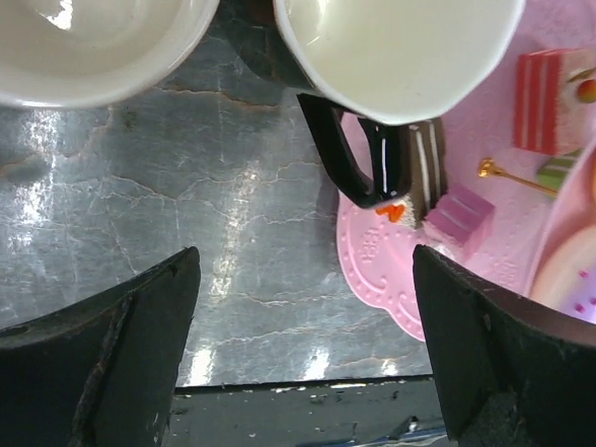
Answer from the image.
### Would panning the wrist camera slightly right bring the black handle @ (388, 142) nearer the image centre?
(a) no
(b) yes
(b) yes

### If the arm adds an item to the right end of the row formed by the black handle @ (388, 142) and the mug @ (77, 33), which one does it go next to, the mug @ (77, 33) or the black handle @ (388, 142)?
(a) the black handle
(b) the mug
(a) the black handle

### If the camera panned right, would the pink tray @ (573, 6)'s distance from the centre of the view grow?
(a) no
(b) yes
(a) no

